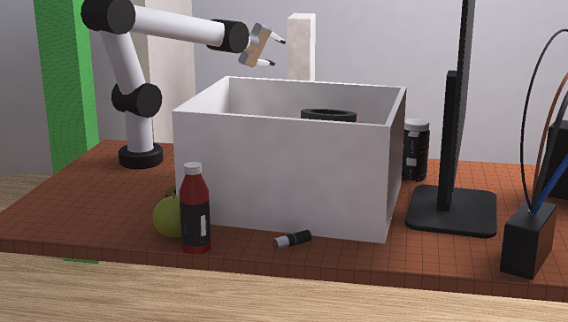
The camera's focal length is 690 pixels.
> If you measured straight from the battery near (291, 240) to the spot at (165, 16) with a ruler, what would you get? In feet, please.
2.1 feet
> Report the depth value at the monitor near (466, 203). In feet, please.
4.6 feet
> What distance is there between the monitor near (466, 203) and the bottle near (195, 210)? In feet, please.
1.8 feet
> What is the depth value of the jar near (415, 149)? In feet, please.
4.9 feet
> Please report the distance between the lens and the battery near (291, 240). In feet, please.
4.0 feet
> distance camera the bottle near (195, 210)
In feet, please.
3.9 feet
> Verify: the spot at (445, 174) has smaller depth from the camera than the spot at (426, 172). (Y/N)
Y
> Please estimate how far the jar near (415, 149) lies from the spot at (132, 159). In feet, please.
2.1 feet
